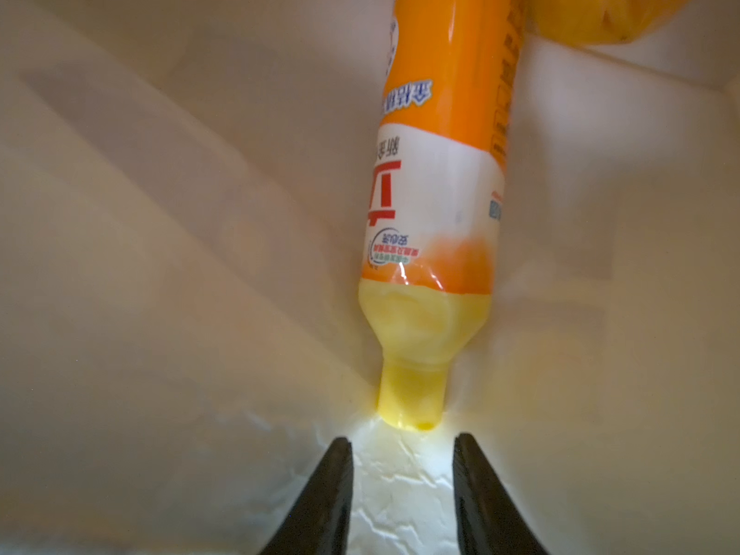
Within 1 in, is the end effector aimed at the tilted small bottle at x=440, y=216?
no

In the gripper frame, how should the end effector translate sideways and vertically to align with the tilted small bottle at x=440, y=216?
right by 0.5 in, up by 2.3 in

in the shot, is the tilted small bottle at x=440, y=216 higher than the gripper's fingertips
yes

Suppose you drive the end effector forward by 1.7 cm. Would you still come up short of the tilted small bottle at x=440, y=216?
yes

